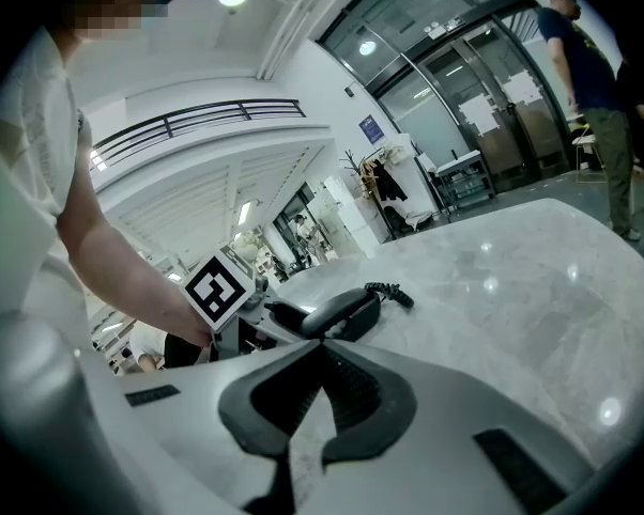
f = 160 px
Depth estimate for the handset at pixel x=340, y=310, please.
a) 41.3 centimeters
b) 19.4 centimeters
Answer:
b
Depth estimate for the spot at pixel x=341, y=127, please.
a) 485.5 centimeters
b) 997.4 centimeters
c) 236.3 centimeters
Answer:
c
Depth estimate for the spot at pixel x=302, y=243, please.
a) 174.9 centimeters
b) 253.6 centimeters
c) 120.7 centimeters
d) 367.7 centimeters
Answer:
d
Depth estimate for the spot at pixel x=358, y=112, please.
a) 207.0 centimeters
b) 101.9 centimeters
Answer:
a
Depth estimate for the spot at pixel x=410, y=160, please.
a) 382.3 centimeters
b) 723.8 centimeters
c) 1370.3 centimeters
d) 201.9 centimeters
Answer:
d
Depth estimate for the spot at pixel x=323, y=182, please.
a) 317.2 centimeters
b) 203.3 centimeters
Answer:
a
